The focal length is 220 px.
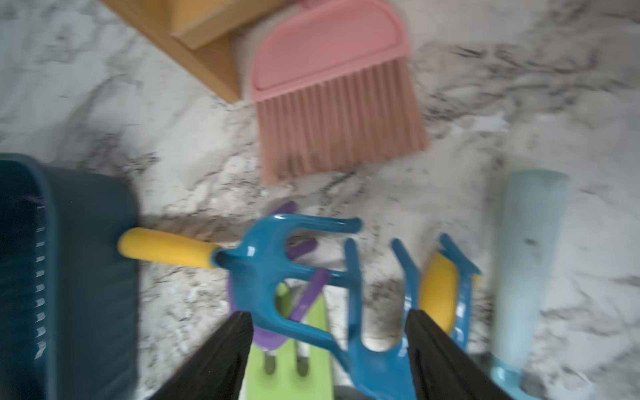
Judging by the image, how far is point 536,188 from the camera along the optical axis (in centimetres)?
11.7

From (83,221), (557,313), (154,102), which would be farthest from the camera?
(154,102)

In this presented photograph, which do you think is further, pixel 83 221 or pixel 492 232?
pixel 83 221

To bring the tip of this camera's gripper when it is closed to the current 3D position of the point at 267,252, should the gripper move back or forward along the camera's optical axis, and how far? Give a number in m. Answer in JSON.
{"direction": "forward", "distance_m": 0.045}

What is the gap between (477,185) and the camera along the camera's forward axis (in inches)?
5.68

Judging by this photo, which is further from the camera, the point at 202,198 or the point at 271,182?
the point at 202,198

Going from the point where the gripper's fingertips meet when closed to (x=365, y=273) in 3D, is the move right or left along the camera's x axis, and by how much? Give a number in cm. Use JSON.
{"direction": "right", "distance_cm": 3.1}

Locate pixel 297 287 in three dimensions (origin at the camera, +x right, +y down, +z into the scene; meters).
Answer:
(-0.019, 0.065, 0.175)

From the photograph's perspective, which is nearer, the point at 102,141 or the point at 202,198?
the point at 202,198

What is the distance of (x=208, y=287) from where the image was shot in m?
0.199

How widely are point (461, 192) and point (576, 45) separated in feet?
0.329

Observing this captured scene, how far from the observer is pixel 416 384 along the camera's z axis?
8.5cm

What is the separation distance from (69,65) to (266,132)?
0.867 feet

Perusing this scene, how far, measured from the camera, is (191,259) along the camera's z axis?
16.6 cm

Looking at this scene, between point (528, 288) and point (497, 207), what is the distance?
0.045m

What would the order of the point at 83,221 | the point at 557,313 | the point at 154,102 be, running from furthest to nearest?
the point at 154,102, the point at 83,221, the point at 557,313

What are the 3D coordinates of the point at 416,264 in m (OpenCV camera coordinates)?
(0.066, 0.042, 0.154)

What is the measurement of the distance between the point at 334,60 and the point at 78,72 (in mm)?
290

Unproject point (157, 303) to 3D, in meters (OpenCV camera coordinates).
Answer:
(-0.157, 0.094, 0.214)

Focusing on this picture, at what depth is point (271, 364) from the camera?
174mm

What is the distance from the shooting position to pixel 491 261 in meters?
0.142

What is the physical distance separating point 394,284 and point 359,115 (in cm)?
11.3

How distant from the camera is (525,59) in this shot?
0.138 metres

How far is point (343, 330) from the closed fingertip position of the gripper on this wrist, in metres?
0.084

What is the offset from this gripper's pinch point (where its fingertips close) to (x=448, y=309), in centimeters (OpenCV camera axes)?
(7.1, 0.8, 3.2)

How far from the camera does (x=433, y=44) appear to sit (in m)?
0.151

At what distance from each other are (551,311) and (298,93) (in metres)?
0.210
